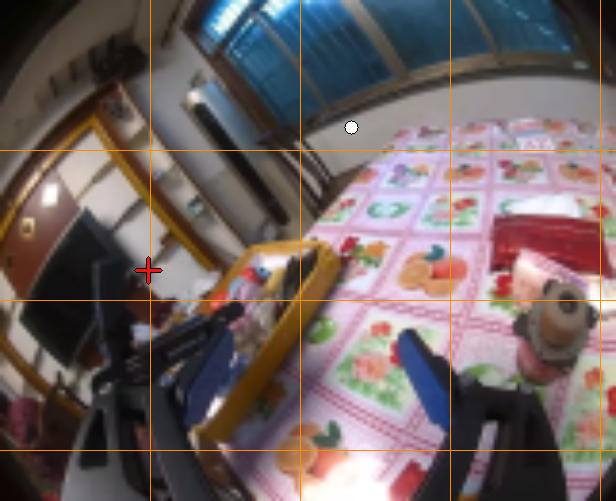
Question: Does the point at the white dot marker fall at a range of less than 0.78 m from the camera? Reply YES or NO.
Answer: NO.

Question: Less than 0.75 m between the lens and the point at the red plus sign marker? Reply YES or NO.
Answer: NO.

